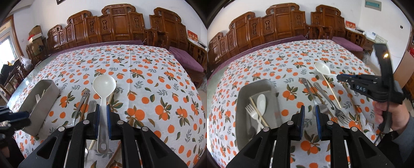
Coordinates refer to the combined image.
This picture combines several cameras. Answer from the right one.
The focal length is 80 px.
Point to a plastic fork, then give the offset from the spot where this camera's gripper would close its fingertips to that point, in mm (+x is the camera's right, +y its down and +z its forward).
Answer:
[252,112], offset (-169, 37, 47)

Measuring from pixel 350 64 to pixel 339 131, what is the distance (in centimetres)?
41.7

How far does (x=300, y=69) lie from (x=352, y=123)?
281mm

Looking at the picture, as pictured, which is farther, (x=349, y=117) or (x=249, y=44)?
(x=249, y=44)

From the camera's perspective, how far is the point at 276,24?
2.723 feet

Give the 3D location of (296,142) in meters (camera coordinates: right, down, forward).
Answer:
(-0.033, 0.131, 0.158)

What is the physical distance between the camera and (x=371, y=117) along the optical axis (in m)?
0.199

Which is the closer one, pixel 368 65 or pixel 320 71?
pixel 320 71

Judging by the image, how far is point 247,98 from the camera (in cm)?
21.0

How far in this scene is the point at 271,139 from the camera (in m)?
0.062

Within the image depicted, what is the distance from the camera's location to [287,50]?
1.519ft

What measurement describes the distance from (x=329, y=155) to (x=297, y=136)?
0.146 metres

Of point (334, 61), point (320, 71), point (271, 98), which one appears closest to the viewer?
point (271, 98)

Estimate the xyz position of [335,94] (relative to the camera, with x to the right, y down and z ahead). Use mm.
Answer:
(84, 21, 256)

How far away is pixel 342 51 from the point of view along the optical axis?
49.6 centimetres

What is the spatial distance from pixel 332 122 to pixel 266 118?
189mm

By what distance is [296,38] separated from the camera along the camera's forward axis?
95.4 centimetres

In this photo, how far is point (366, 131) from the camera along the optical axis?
16.8cm
